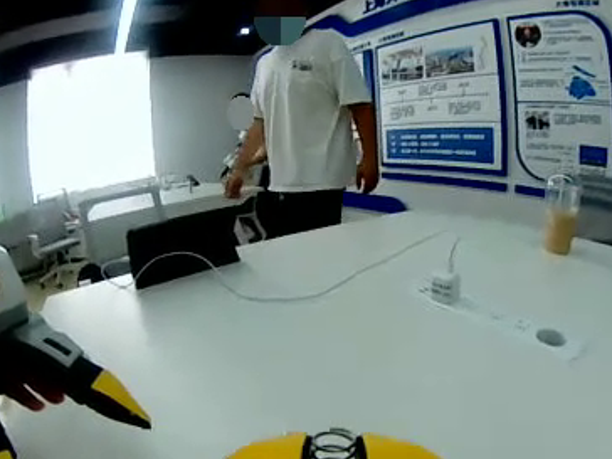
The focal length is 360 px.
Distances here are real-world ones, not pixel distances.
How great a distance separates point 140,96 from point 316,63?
380.1cm

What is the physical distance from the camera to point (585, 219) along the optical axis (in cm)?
139.7

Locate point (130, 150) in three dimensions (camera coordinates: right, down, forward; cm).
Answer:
(-224.7, -104.9, 406.4)

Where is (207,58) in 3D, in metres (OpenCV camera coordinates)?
(-1.417, -2.447, 4.477)

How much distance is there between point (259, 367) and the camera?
35.5 cm

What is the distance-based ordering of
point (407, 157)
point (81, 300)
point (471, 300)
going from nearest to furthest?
point (471, 300) → point (81, 300) → point (407, 157)

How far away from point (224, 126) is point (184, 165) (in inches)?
30.96

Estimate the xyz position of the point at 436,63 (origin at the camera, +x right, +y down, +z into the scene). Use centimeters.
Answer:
(94.0, -127.8, 232.4)

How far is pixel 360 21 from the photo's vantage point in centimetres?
288.9

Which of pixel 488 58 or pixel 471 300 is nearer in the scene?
pixel 471 300

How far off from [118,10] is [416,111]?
3458 millimetres

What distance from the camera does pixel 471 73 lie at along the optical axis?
209.4 centimetres

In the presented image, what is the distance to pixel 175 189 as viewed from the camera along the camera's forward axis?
321.6cm

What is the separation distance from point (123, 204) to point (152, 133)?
2462mm

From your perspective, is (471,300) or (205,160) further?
(205,160)

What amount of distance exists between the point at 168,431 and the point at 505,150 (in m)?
2.372

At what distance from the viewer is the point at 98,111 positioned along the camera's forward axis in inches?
147.61

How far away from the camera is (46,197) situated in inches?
137.40

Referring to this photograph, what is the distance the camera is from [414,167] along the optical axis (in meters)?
2.754

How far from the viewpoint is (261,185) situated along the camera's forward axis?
2.572 metres

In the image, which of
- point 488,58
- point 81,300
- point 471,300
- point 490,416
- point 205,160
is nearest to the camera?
point 490,416

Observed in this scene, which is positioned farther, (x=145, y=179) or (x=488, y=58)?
(x=145, y=179)

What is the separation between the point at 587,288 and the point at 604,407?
0.329 m
